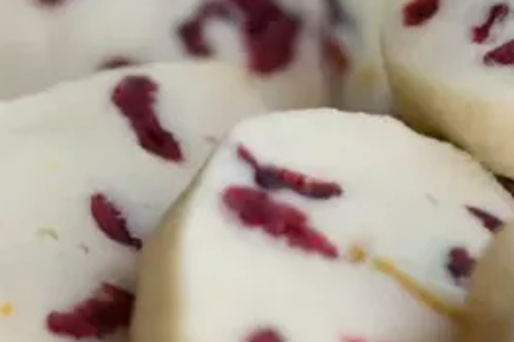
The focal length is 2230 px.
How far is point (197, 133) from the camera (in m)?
0.221
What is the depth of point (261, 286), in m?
0.190
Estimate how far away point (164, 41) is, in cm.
23.5
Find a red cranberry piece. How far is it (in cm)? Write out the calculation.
Pixel: (277, 220)
Opposite edges: (224, 191), (337, 253)
Apparent size = √((337 - 224)² + (253 - 191)²) = 129 px
Actual size ≈ 1.1 cm
Depth = focal length · actual size / apparent size = 2230 · 1.1 / 129 = 19.0 cm
